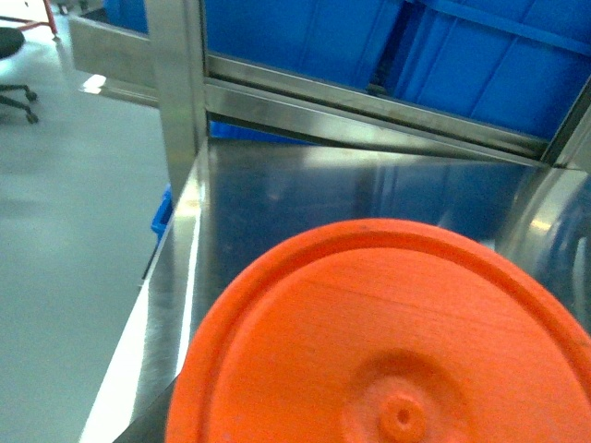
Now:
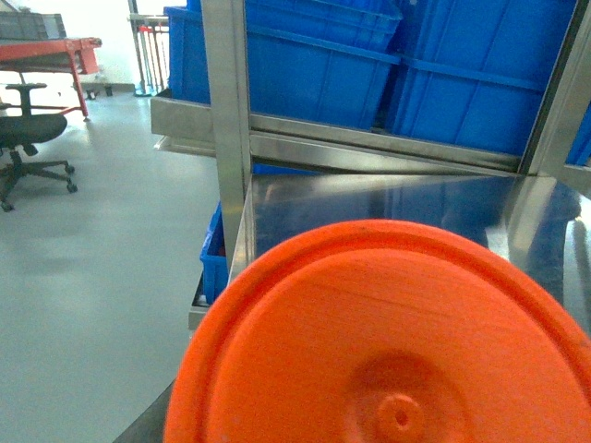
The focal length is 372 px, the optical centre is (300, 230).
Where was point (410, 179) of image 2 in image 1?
[409, 159]
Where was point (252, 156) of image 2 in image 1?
[208, 113]
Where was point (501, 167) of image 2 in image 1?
[523, 152]
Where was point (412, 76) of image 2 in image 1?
[429, 19]
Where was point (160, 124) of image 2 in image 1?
[86, 56]
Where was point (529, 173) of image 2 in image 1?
[556, 163]
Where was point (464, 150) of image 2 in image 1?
[482, 127]
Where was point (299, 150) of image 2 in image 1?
[271, 110]
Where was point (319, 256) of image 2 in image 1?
moved
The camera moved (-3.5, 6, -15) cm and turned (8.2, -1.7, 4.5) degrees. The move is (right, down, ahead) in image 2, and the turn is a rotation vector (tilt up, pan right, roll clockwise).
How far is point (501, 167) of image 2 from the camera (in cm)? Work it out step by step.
In image 1: (523, 152)
Lens distortion: small
Without the rotation = (523, 152) rotated by (-8.2, 1.7, -4.5) degrees = (528, 188)
Shift in x = 528 - 501 = 27 px
Pixels from centre = 528 - 300 = 228 px
Depth = (focal length × move right - pixels from centre × move ahead) / shift = (372 × (-3.5) - 228 × (-15)) / 27 = (-1302 - (-3420)) / 27 = 2118 / 27 = 78.4 cm
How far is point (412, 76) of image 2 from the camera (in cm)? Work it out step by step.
In image 1: (429, 19)
Lens distortion: small
Without the rotation = (429, 19) rotated by (-8.2, 1.7, -4.5) degrees = (418, 74)
Shift in x = 418 - 412 = 6 px, too small to triangulate
Depth ≈ 73.4 cm
